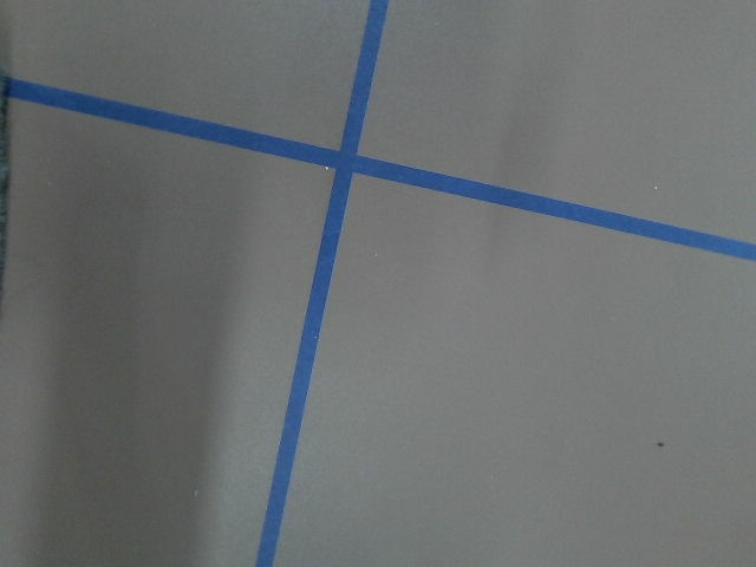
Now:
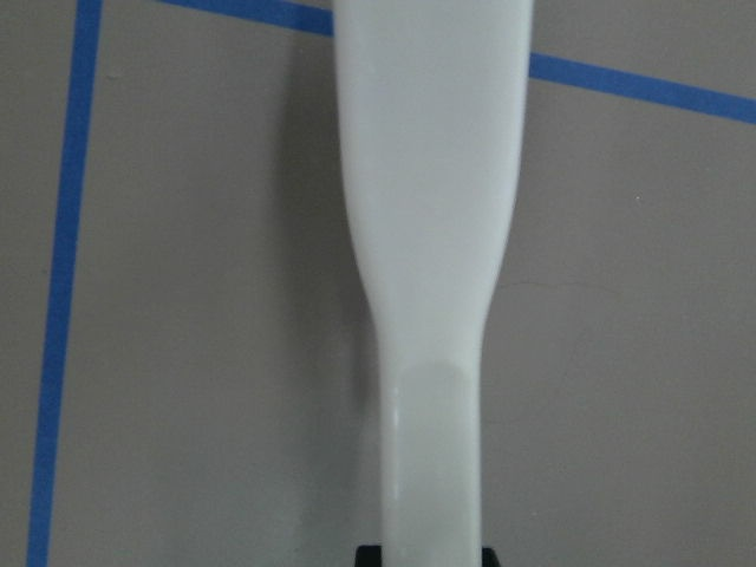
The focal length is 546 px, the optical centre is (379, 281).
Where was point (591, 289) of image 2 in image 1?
[16, 261]
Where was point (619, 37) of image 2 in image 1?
[21, 55]
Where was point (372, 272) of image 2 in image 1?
out of view
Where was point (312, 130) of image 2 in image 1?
out of view
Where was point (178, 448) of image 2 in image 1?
out of view
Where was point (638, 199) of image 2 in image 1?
[50, 186]
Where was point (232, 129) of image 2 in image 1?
out of view
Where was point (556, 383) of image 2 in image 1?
out of view
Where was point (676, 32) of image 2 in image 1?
[69, 53]
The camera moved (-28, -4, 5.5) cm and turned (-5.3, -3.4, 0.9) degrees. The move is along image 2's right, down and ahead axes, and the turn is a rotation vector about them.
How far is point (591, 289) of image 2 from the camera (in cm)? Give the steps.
In image 1: (16, 261)
Lens distortion: small
Corrected for the turn = (16, 261) rotated by (5.3, 3.4, -0.9) degrees = (58, 217)
Shift in x = 58 − 591 = -533 px
Pixels from centre = 58 − 379 = -321 px
Depth = (focal length × move right − pixels from centre × move ahead) / shift = (546 × (-28) − (-321) × 5.5) / (-533) = (-15288 − (-1765.5)) / (-533) = -13522.5 / (-533) = 25.4 cm
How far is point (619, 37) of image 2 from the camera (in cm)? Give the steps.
In image 1: (21, 55)
Lens distortion: small
Corrected for the turn = (21, 55) rotated by (5.3, 3.4, -0.9) degrees = (48, 9)
Shift in x = 48 − 619 = -571 px
Pixels from centre = 48 − 379 = -331 px
Depth = (focal length × move right − pixels from centre × move ahead) / shift = (546 × (-28) − (-331) × 5.5) / (-571) = (-15288 − (-1820.5)) / (-571) = -13467.5 / (-571) = 23.6 cm
